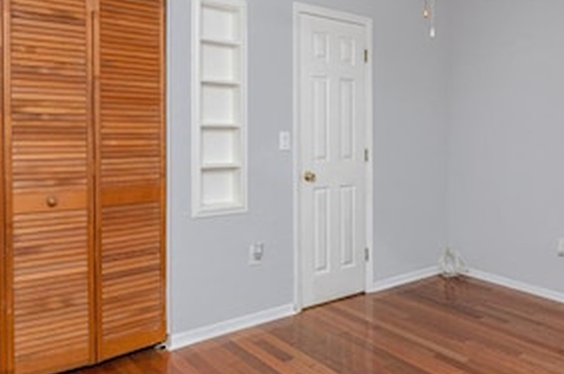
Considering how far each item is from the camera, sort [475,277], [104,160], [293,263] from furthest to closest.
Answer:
[475,277]
[293,263]
[104,160]

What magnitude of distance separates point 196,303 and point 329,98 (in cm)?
167

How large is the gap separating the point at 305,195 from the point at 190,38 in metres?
1.32

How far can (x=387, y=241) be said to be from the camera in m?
4.31

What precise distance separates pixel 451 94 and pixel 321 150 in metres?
1.53

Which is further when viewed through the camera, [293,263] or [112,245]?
[293,263]

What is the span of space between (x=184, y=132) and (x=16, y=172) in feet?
2.82

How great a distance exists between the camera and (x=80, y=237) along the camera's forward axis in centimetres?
303

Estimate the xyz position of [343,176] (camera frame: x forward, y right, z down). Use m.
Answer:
(4.02, 0.49, -0.09)

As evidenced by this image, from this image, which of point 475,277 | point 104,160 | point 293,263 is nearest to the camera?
point 104,160

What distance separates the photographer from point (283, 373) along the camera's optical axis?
2960mm

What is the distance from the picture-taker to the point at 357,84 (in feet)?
13.2

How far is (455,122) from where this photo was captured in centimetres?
458

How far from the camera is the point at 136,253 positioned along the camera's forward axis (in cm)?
320

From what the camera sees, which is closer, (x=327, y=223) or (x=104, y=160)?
(x=104, y=160)

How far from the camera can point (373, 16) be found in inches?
158

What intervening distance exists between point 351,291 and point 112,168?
201 centimetres

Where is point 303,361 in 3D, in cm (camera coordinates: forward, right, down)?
(309, 15, 97)

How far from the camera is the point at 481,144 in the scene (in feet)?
14.3

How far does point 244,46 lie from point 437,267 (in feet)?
8.48

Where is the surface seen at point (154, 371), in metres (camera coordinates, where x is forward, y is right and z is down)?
(3.09, -0.64, 0.98)

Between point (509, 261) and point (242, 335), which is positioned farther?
point (509, 261)

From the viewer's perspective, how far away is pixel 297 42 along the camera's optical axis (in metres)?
3.65
